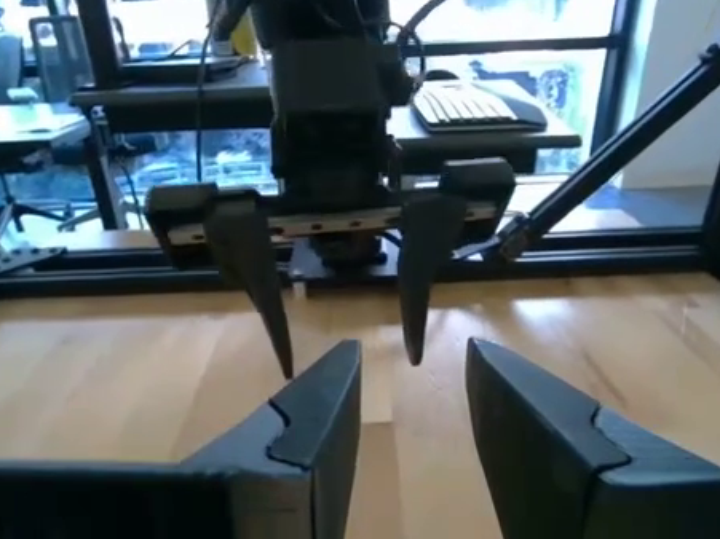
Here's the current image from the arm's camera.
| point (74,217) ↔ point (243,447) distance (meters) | 3.359 |
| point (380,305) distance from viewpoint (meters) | 0.484 |
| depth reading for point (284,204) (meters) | 0.261 |
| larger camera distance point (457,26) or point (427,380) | point (457,26) |
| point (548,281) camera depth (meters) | 0.514 |
